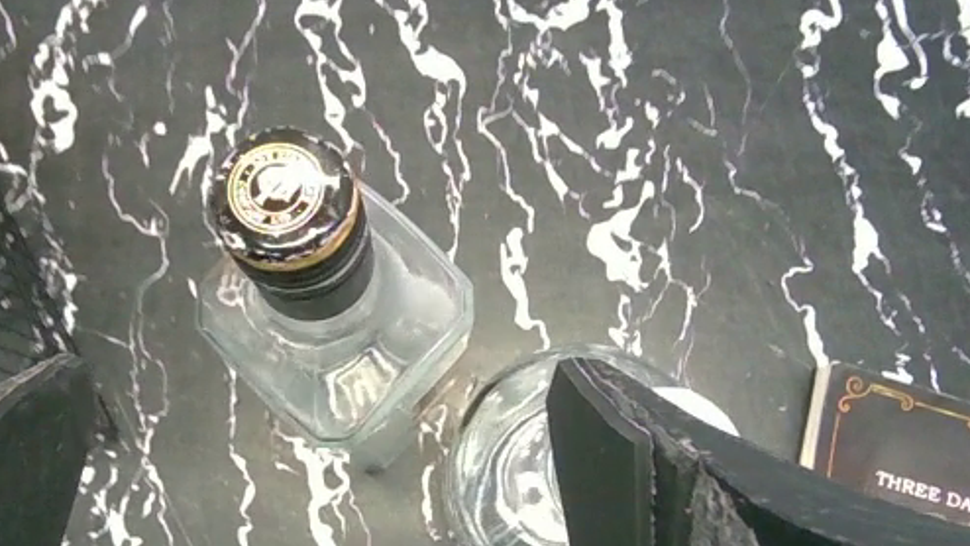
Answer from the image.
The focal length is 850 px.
Input: Give your best guess for how wide the gold label is. A rough figure will do.
Output: 0.02 meters wide.
Input: Which of the bottle located at column 332, row 297 and the gold label is at the front, depth-wise?
Output: The gold label is closer to the camera.
Input: Compute the norm of the vector from the bottle located at column 332, row 297 to the gold label located at column 275, row 179. A rough figure will do.
Output: Roughly 0.04 meters in a straight line.
